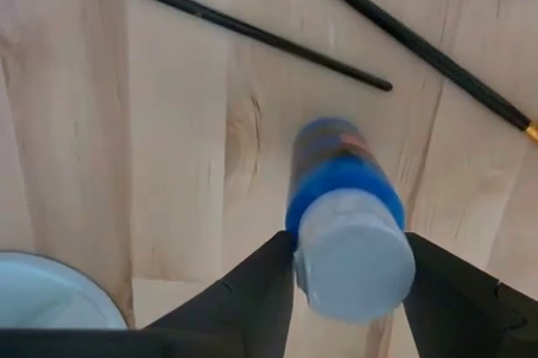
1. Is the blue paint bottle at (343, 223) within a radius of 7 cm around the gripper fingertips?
Yes
